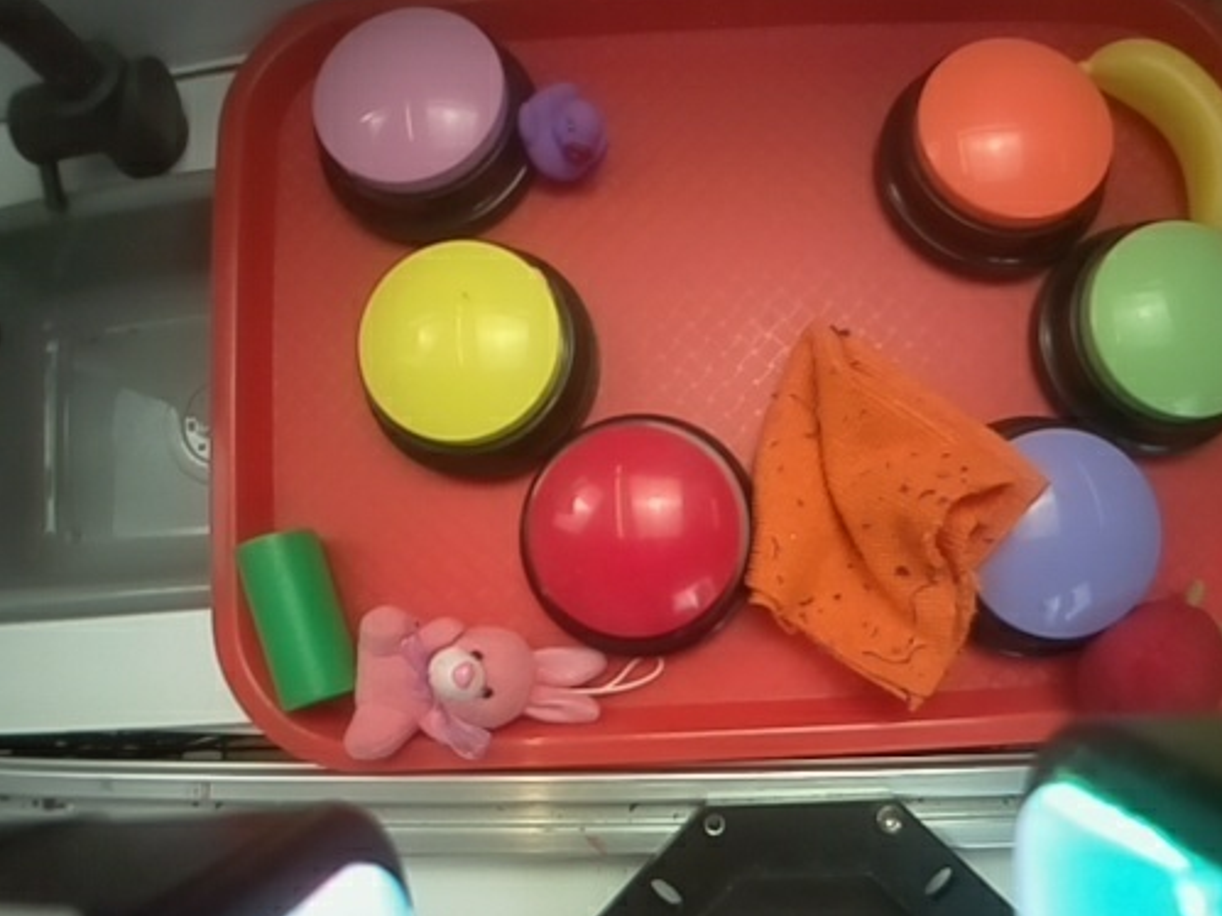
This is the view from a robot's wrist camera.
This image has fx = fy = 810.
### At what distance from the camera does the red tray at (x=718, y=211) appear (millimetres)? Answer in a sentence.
The estimated depth of the red tray at (x=718, y=211) from the camera is 308 millimetres.

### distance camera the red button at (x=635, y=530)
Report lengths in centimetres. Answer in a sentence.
Looking through the camera, the red button at (x=635, y=530) is about 26.6 centimetres away.

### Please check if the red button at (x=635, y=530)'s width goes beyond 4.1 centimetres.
Yep.

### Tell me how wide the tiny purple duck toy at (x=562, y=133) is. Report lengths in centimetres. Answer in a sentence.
For the tiny purple duck toy at (x=562, y=133), the width is 2.9 centimetres.

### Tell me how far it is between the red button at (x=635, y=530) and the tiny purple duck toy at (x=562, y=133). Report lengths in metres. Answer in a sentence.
The tiny purple duck toy at (x=562, y=133) lies at a distance from the red button at (x=635, y=530) of about 0.145 metres.

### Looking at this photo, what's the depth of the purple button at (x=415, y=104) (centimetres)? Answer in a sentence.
The z-distance from the camera to the purple button at (x=415, y=104) is 27.5 centimetres.

